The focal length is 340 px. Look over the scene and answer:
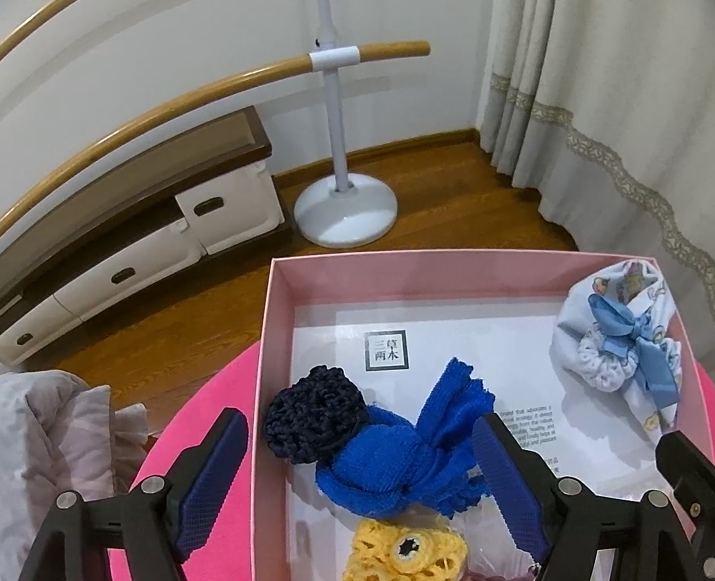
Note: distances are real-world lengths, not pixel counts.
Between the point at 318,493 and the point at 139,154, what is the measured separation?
1447 mm

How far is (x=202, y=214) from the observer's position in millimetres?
1148

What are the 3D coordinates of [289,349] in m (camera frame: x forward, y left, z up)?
(0.265, 0.054, -0.046)

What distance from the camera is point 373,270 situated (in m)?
0.267

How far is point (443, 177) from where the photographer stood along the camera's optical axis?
1.478 metres

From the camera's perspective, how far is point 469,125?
5.166 feet

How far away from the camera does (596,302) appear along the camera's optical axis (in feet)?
0.671

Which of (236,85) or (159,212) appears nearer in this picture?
(236,85)

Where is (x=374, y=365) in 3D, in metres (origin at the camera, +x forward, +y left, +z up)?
(0.264, -0.013, -0.058)

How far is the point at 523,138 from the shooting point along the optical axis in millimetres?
1197

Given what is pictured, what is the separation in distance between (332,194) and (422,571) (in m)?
1.339

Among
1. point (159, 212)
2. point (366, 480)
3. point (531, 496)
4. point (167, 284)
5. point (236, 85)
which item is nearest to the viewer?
point (531, 496)

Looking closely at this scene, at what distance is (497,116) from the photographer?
1.303 m

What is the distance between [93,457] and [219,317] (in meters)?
0.810

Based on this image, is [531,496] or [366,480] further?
[366,480]

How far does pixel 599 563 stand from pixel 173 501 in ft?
0.951

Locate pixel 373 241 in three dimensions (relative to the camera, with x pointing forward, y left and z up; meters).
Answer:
(1.301, -0.060, 0.185)

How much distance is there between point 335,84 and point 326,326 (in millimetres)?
930

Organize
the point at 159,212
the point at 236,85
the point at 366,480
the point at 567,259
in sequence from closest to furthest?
the point at 366,480 < the point at 567,259 < the point at 236,85 < the point at 159,212

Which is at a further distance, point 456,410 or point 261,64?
point 261,64

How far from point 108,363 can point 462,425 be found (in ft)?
4.926

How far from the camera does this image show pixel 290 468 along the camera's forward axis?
0.222 meters

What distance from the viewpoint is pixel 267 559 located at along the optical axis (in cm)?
15.7
